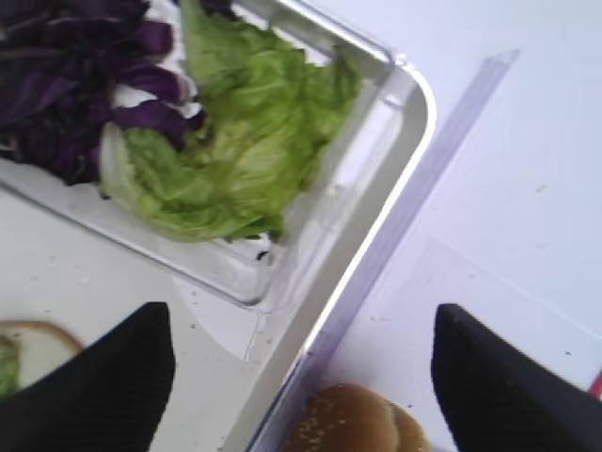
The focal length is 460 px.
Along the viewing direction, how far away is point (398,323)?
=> 280 mm
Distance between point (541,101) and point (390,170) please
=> 94 mm
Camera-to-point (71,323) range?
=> 270 mm
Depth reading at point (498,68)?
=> 257 mm
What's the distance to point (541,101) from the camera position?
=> 261 mm
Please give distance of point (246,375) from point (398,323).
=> 97 mm
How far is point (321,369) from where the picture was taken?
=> 283 mm
